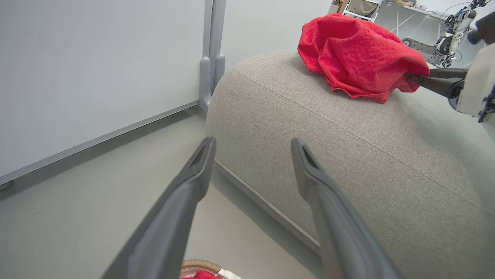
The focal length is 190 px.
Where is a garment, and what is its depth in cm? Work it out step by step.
Position in the image: (359, 54)
Endpoints: (300, 39), (404, 74)
Span in the image = sqrt((404 - 300)^2 + (74 - 39)^2) = 110 px
Physical span ≈ 17.5 cm
Distance = focal length * physical span / span in the image = 190 * 17.5 / 110 = 30.2 cm
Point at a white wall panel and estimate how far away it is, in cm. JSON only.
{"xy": [97, 78], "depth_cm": 40.4}
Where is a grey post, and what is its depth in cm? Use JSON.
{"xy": [210, 58], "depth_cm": 65.0}
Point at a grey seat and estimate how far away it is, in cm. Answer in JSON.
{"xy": [348, 155], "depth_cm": 27.0}
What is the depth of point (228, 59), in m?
0.722
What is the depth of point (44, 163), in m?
0.398
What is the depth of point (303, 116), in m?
0.300
